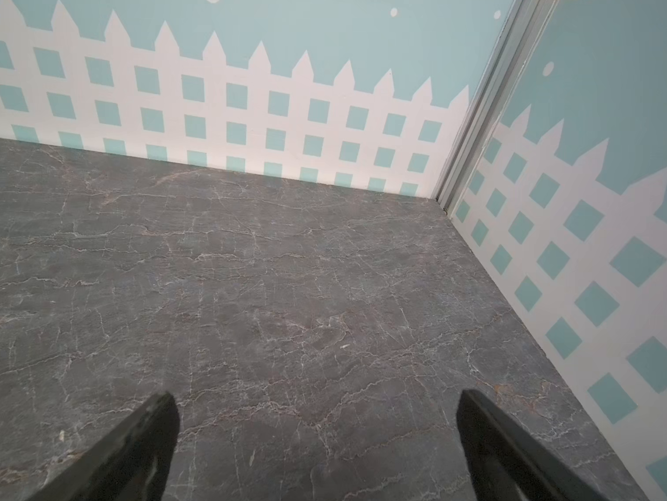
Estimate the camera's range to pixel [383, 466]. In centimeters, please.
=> 18.7 centimeters
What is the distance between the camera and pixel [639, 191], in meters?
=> 0.270 meters
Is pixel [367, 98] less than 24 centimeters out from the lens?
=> no
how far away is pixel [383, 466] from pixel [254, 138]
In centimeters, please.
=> 41.9 centimeters
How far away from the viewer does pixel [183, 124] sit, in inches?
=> 16.8 inches
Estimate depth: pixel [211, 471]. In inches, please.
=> 6.5 inches
